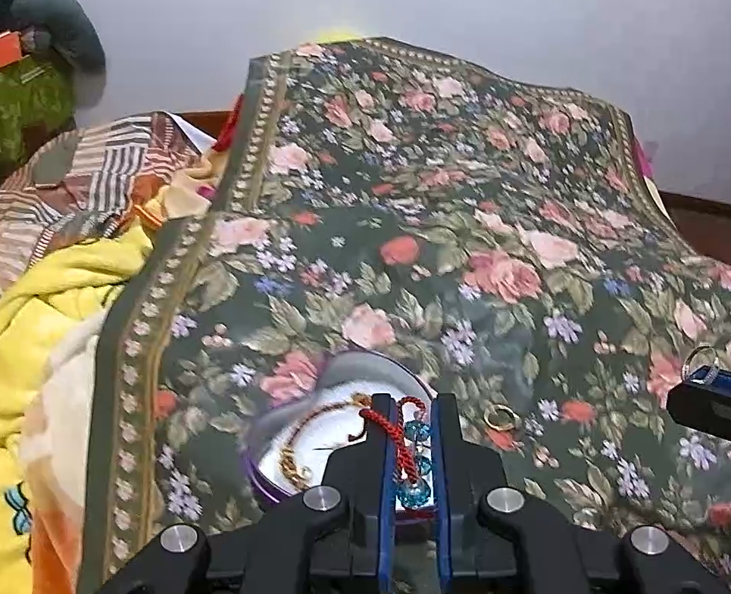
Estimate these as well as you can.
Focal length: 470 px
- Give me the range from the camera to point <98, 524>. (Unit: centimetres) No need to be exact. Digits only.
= 23
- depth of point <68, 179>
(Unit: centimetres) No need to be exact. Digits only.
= 82
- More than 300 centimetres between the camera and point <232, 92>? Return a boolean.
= false
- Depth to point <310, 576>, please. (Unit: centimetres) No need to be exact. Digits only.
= 7
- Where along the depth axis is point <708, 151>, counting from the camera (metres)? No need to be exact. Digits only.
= 1.59
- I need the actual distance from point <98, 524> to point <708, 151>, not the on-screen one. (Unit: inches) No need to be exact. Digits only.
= 91
